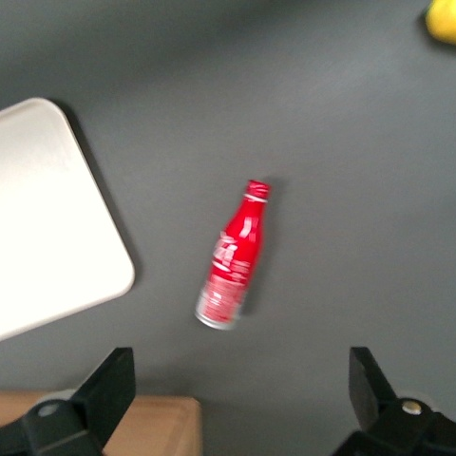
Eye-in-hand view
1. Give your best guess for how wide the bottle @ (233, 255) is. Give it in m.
~0.054 m.
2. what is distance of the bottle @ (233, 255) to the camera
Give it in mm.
~433 mm.
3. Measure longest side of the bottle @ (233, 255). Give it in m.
~0.189 m.
